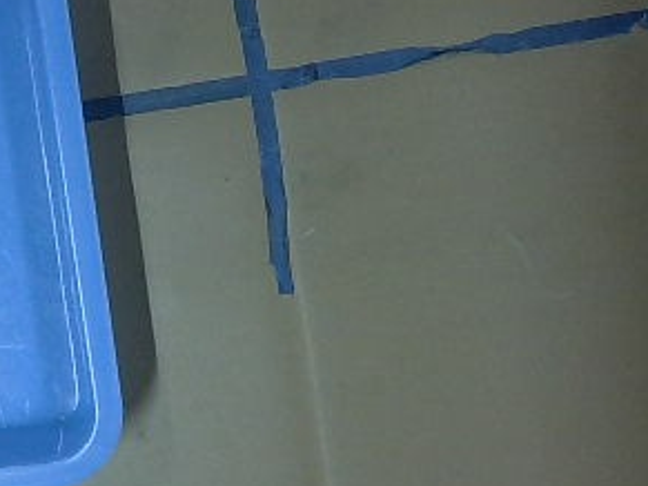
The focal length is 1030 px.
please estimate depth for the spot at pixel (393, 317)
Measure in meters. Roughly 0.506 meters.
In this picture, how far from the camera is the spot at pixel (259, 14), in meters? About 0.473 meters.
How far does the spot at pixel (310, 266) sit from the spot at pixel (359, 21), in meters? It comes to 0.119 meters.
